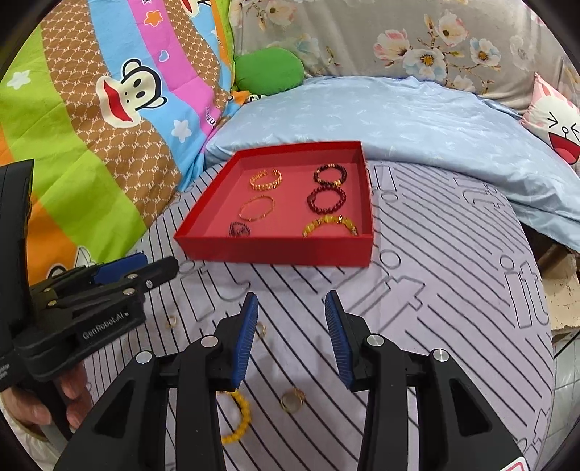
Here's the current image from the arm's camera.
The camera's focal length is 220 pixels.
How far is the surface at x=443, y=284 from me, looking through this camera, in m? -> Roughly 0.20 m.
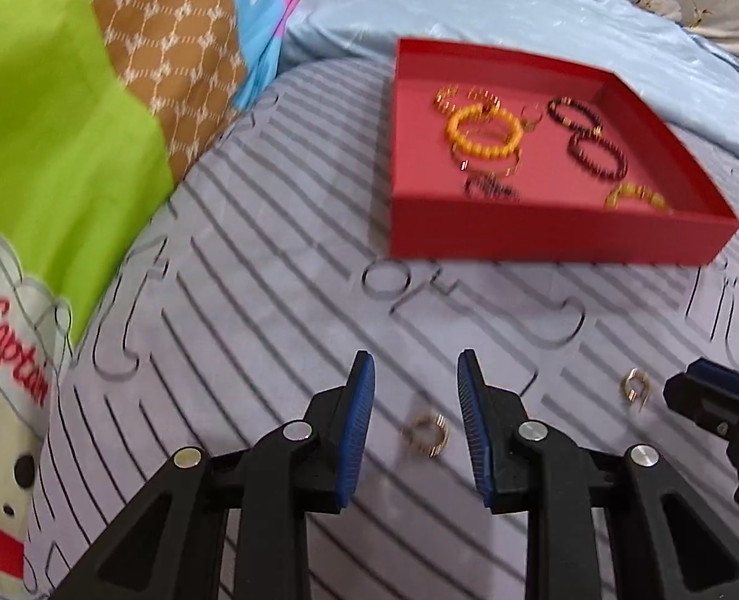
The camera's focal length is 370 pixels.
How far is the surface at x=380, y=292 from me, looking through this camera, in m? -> Roughly 0.19 m.
